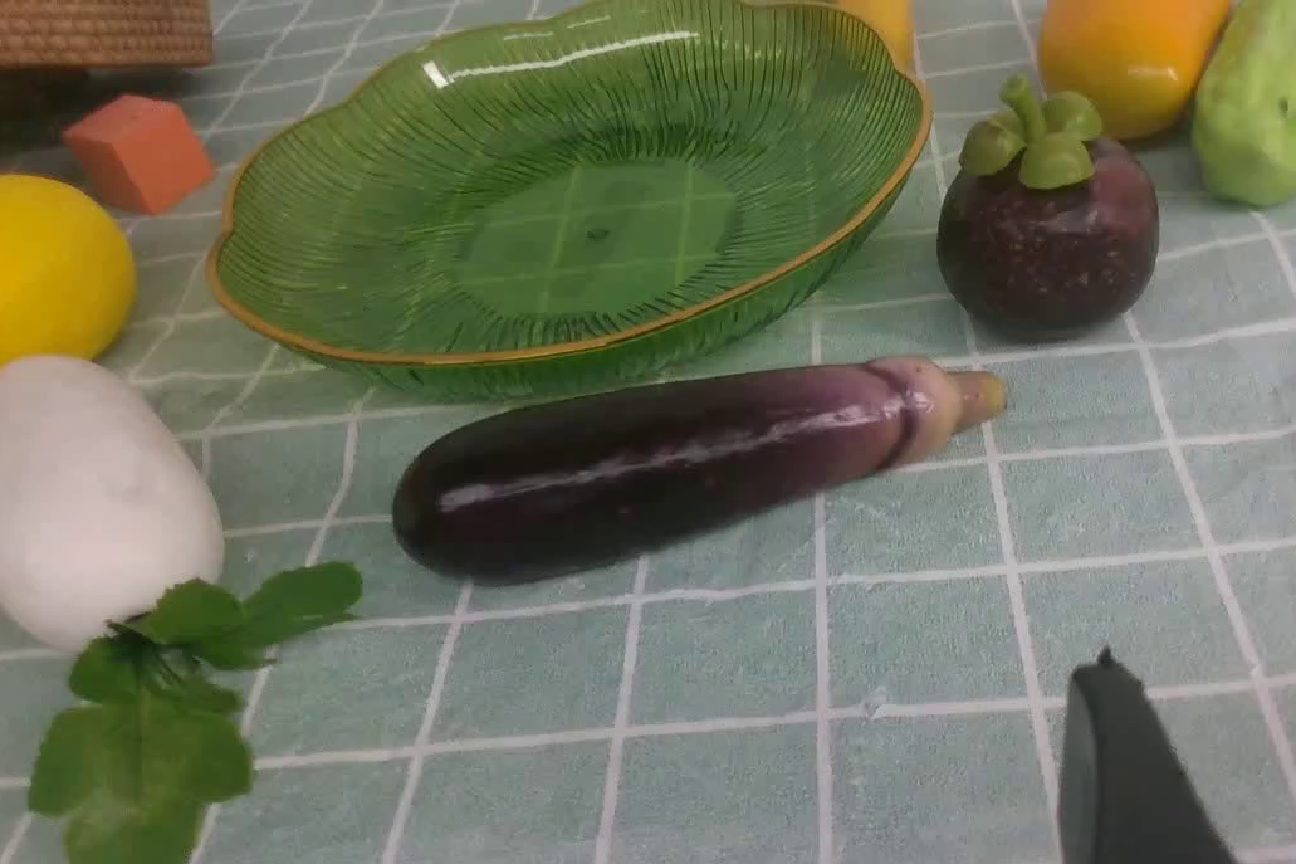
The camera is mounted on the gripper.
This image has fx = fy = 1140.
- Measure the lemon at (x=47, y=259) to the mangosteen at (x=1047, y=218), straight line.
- Around 326 mm
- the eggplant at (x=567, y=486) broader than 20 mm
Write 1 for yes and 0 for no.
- 1
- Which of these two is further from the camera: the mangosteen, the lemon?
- The lemon
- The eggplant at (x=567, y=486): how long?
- Around 168 mm
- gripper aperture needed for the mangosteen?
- Around 61 mm
